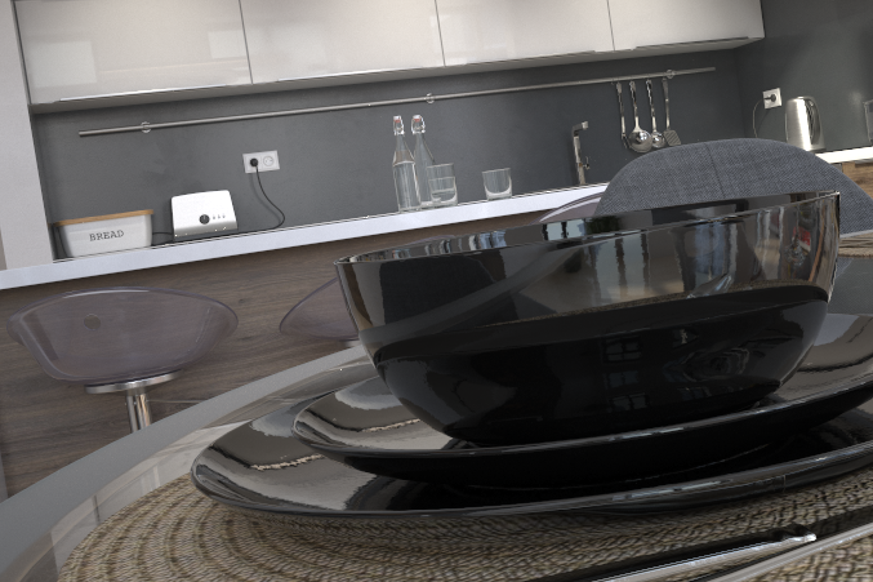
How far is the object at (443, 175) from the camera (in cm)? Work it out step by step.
Endpoints: (395, 169), (509, 169)
Real size ~ 31.2 cm
Size in pixels = 509 - 395 = 114 px
Focal length ~ 1140 px
Depth = focal length * real size / size in pixels = 1140 * 31.2 / 114 = 312.0 cm
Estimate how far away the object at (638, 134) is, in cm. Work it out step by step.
Endpoints: (631, 79), (644, 153)
Real size ~ 37.5 cm
Size in pixels = sqrt((644 - 631)**2 + (153 - 79)**2) = 75 px
Depth = focal length * real size / size in pixels = 1140 * 37.5 / 75 = 570.0 cm
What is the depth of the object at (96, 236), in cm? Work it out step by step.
Endpoints: (57, 239), (152, 227)
Real size ~ 38.5 cm
Size in pixels = sqrt((152 - 57)**2 + (239 - 227)**2) = 96 px
Depth = focal length * real size / size in pixels = 1140 * 38.5 / 96 = 457.2 cm
